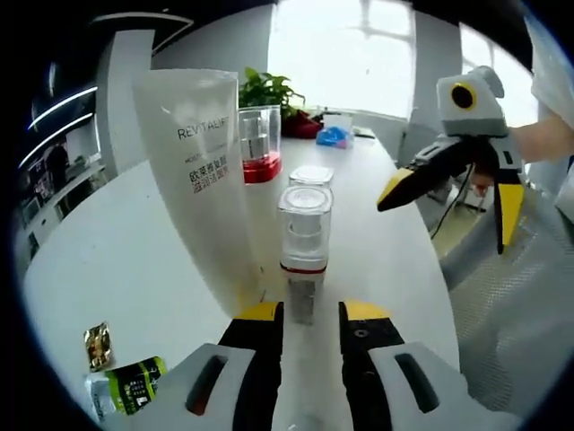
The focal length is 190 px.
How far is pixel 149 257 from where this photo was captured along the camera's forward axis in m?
0.204

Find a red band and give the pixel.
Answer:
(304, 271)

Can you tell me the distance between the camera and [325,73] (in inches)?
65.21

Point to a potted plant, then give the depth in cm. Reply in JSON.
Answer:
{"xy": [265, 90], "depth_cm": 72.3}

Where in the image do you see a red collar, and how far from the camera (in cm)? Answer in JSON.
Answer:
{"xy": [262, 168], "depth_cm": 11.4}

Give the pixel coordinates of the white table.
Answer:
(107,251)

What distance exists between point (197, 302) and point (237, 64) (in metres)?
2.657

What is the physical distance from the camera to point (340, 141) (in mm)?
687

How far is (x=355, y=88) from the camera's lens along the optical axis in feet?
5.587

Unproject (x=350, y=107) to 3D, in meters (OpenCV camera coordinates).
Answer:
(0.517, -1.300, 1.849)

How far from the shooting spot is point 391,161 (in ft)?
2.014

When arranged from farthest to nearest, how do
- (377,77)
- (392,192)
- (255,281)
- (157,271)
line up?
(377,77) → (157,271) → (392,192) → (255,281)

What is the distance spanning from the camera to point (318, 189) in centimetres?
10.4

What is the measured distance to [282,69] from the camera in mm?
1690

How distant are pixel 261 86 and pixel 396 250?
880mm

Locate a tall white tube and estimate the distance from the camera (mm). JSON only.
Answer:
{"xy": [202, 171], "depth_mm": 65}

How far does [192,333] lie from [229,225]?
13.4 centimetres

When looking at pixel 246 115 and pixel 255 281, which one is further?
pixel 255 281

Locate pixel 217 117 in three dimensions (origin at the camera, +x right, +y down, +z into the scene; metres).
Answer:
(-0.037, -0.045, 0.066)

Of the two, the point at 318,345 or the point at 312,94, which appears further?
the point at 312,94

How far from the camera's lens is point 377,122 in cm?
183.7

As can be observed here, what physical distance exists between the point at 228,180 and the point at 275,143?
0.185 feet

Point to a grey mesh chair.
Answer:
(520, 305)
